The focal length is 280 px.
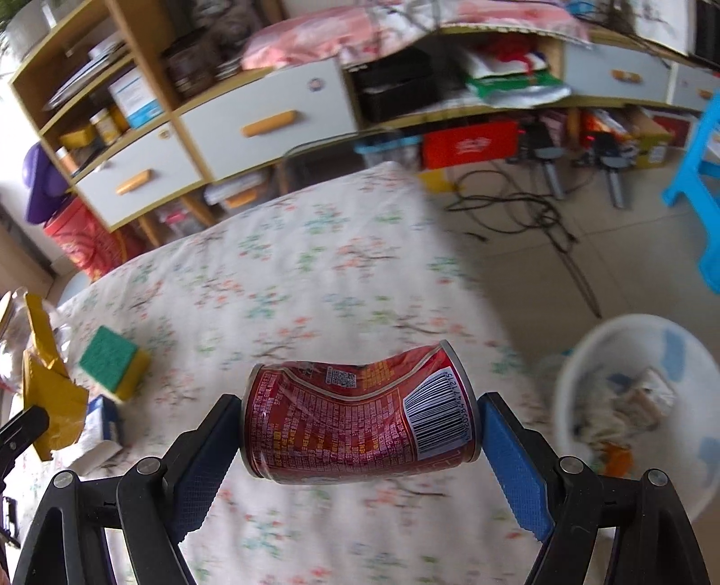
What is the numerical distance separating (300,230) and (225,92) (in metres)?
0.50

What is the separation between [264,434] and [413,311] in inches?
6.79

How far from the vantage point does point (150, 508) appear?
0.05m

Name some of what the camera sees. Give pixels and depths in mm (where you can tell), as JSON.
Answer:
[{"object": "white basket", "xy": [638, 405]}, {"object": "wrapper", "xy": [49, 400]}, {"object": "dented red drink can", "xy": [355, 423], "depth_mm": 98}]

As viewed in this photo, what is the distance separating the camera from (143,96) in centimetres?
52.2

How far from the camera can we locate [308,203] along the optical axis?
0.36 metres

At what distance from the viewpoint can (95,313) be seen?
1.198 ft

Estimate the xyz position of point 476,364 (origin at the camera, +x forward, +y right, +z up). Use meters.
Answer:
(0.211, 0.083, -0.044)

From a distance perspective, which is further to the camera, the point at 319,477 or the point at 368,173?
the point at 368,173

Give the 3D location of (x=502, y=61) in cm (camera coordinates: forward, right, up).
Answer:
(60.4, 38.2, 63.7)

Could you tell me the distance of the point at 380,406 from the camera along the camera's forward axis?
10.2 cm

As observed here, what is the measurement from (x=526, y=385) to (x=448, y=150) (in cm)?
76.6

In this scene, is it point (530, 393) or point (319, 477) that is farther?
point (530, 393)

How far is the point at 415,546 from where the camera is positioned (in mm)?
153

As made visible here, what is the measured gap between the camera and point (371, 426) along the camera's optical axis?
9.7cm

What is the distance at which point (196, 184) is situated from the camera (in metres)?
0.72

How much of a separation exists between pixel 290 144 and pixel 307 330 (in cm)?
58.7

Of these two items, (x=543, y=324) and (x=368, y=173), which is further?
(x=543, y=324)
